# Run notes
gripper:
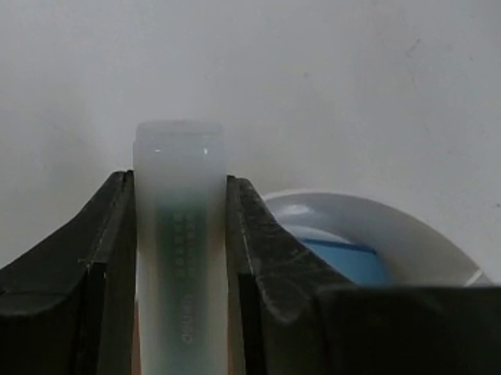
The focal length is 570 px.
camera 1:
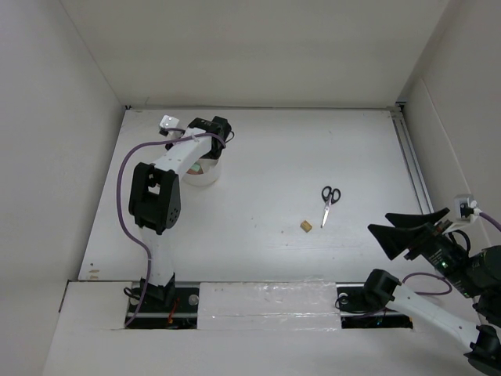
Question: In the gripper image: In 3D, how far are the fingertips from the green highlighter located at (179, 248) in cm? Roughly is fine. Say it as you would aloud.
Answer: Three centimetres.

